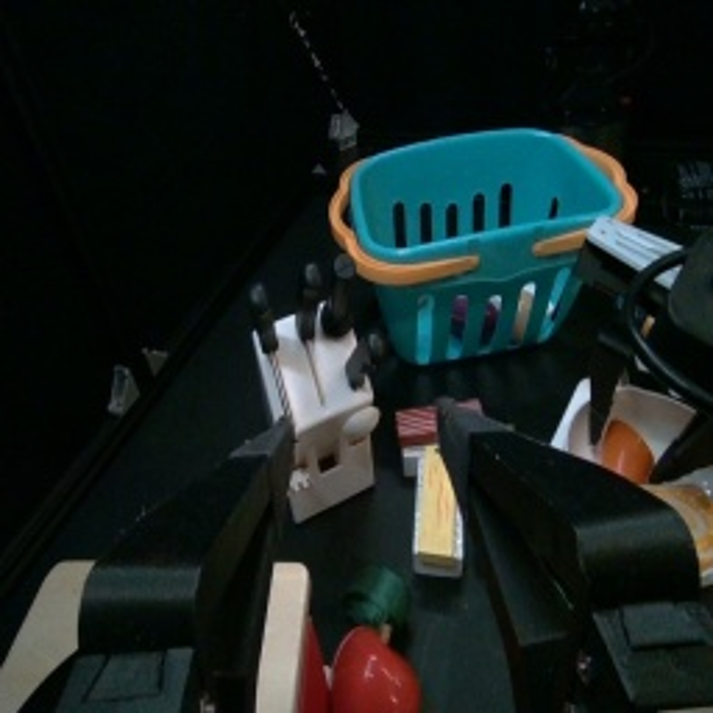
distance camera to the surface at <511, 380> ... 42 cm.
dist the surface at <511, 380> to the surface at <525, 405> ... 3 cm.
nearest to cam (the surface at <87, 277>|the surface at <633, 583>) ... The surface at <633, 583>.
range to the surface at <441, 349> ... 43 cm.
